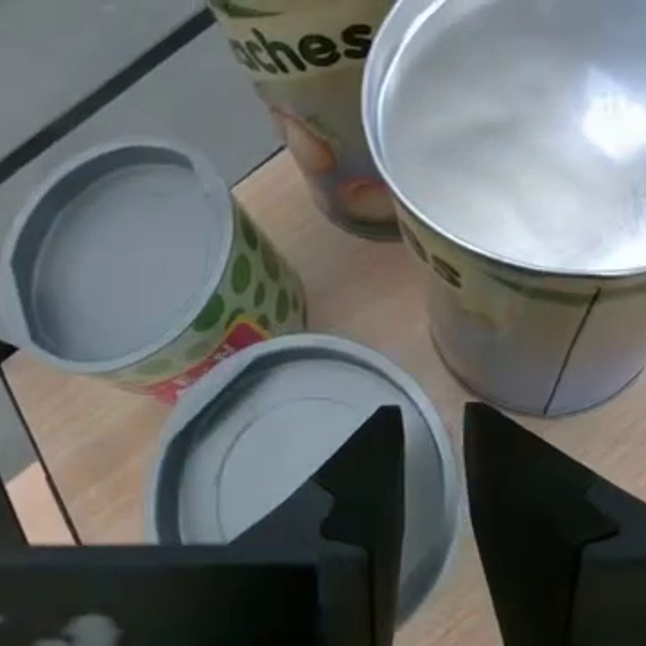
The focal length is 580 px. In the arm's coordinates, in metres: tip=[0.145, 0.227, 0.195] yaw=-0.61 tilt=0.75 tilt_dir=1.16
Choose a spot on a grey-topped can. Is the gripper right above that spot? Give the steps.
Grey-topped can: pixel (246, 413)
Spot straight below the gripper: (455, 476)
Offset right in the picture: about -0.042 m
Offset up in the picture: about 0.007 m
Picture right, in the arm's axes = (cos(yaw), sin(yaw)) = (cos(-0.61), sin(-0.61)) = (0.820, -0.573)
Picture up, in the arm's axes = (-sin(yaw), cos(yaw)) = (0.573, 0.820)
Move = offset right * picture right + offset up * picture up = -0.042 * (0.820, -0.573) + 0.007 * (0.573, 0.820) = (-0.030, 0.030) m
New position = tip + move = (0.145, 0.227) + (-0.030, 0.030) = (0.115, 0.257) m
Length of the move = sqrt((-0.030)^2 + 0.030^2) = 0.042 m
Lined up (within 0.02 m)? 0.042 >= 0.02, so no
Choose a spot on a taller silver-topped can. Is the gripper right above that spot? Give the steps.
Taller silver-topped can: pixel (602, 146)
Spot straight below the gripper: (455, 476)
Offset right in the picture: about 0.030 m
Offset up in the picture: about 0.034 m
Picture right, in the arm's axes = (cos(yaw), sin(yaw)) = (cos(-0.61), sin(-0.61)) = (0.820, -0.573)
Picture up, in the arm's axes = (-sin(yaw), cos(yaw)) = (0.573, 0.820)
Move = offset right * picture right + offset up * picture up = 0.030 * (0.820, -0.573) + 0.034 * (0.573, 0.820) = (0.044, 0.011) m
New position = tip + move = (0.145, 0.227) + (0.044, 0.011) = (0.189, 0.238) m
Length of the move = sqrt(0.044^2 + 0.011^2) = 0.045 m
Lined up (within 0.02 m)? 0.045 >= 0.02, so no
